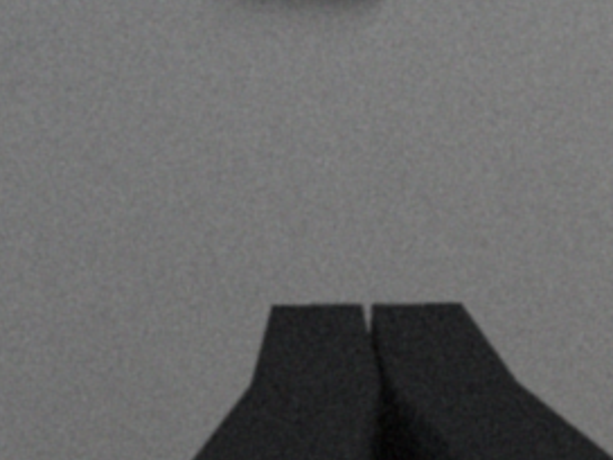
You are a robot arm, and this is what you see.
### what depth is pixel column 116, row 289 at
approx. 43.2 cm

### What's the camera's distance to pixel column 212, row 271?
approx. 43.0 cm

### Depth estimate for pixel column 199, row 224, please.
approx. 42.2 cm

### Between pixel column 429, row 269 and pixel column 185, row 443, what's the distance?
approx. 13.1 cm

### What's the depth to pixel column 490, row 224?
approx. 42.4 cm

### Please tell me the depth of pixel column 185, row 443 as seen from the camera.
approx. 45.9 cm

